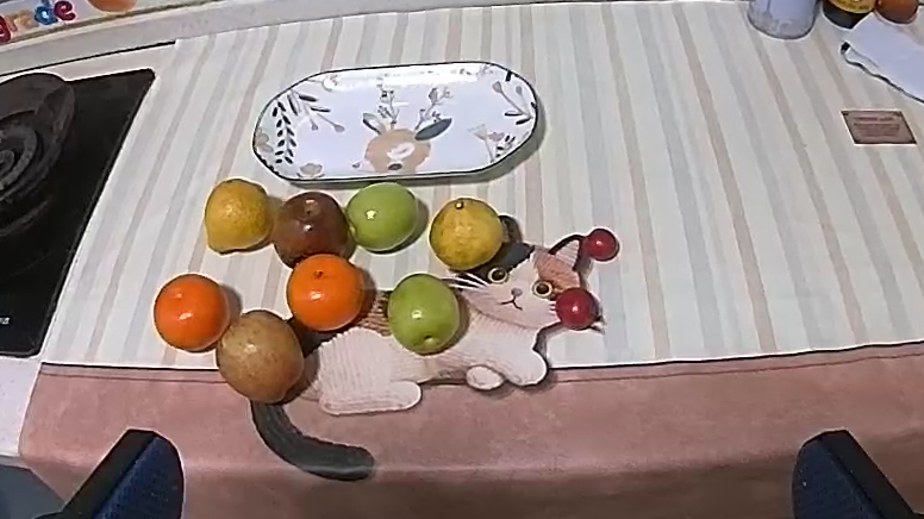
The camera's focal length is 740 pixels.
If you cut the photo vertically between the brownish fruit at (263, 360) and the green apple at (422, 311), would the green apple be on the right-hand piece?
yes
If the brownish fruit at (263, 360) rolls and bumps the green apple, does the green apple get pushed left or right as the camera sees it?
right
